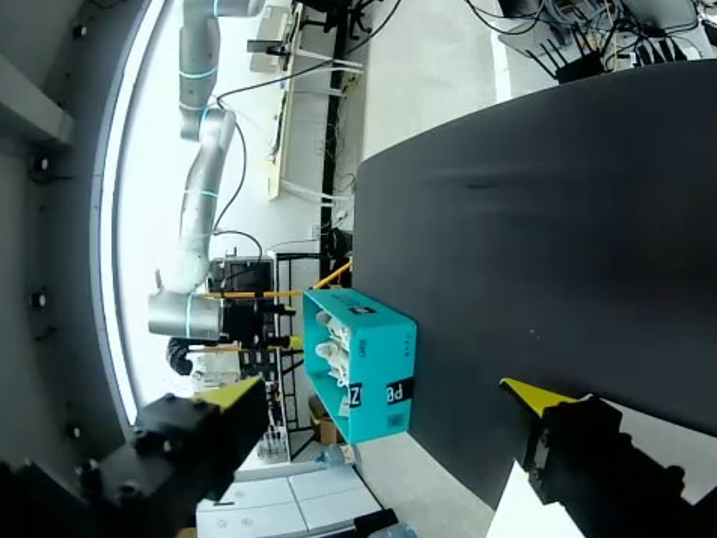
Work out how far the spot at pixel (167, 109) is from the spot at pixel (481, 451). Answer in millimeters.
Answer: Just about 3795 mm.
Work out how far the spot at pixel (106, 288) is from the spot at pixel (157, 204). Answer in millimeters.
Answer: Just about 1035 mm.
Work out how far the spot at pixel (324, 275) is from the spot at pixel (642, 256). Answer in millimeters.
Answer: Just about 3392 mm.
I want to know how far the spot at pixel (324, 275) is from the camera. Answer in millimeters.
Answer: Somewhere near 3562 mm.
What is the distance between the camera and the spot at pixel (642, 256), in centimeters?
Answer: That's 24 cm.
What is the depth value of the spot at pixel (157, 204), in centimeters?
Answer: The spot at pixel (157, 204) sits about 281 cm away.
